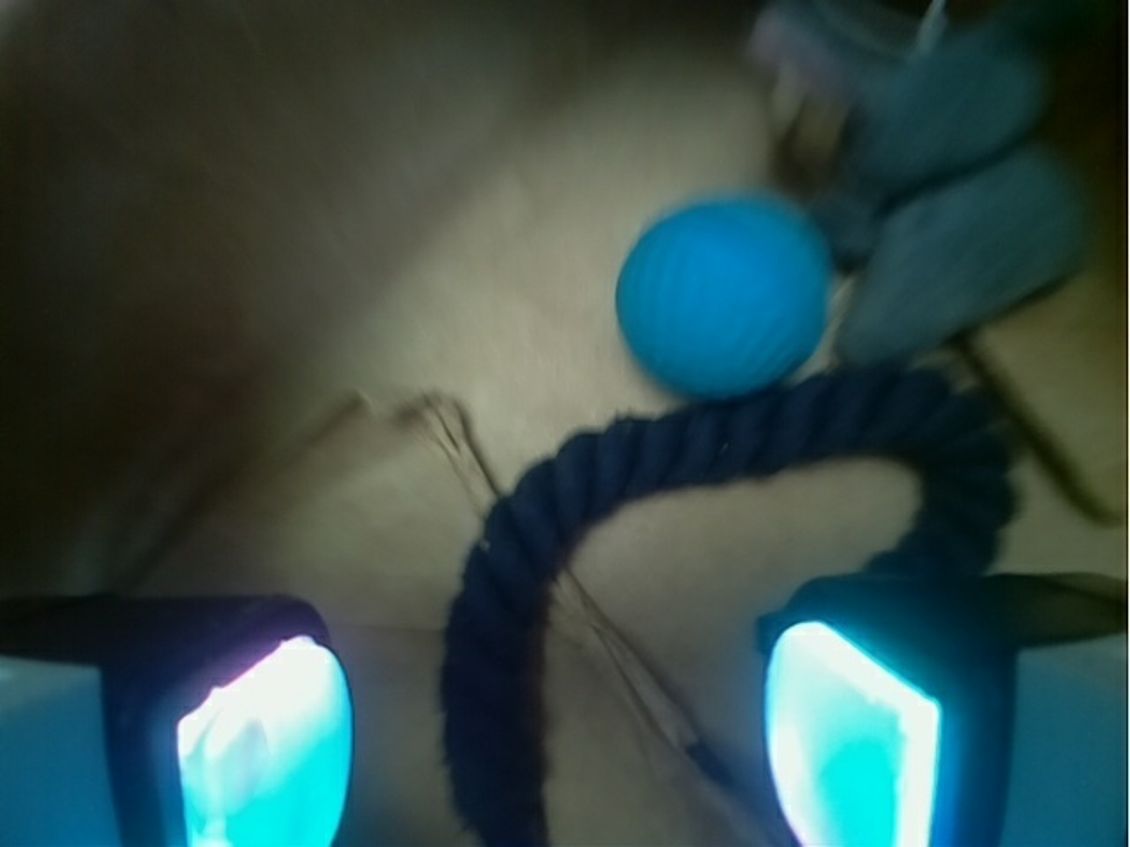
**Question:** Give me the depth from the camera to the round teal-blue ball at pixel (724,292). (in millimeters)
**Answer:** roughly 103 millimeters

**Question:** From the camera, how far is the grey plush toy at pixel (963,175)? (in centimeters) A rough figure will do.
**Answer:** roughly 10 centimeters

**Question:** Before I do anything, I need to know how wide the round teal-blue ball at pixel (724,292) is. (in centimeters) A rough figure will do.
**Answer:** roughly 4 centimeters

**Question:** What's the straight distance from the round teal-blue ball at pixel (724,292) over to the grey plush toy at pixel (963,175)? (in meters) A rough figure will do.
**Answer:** roughly 0.05 meters

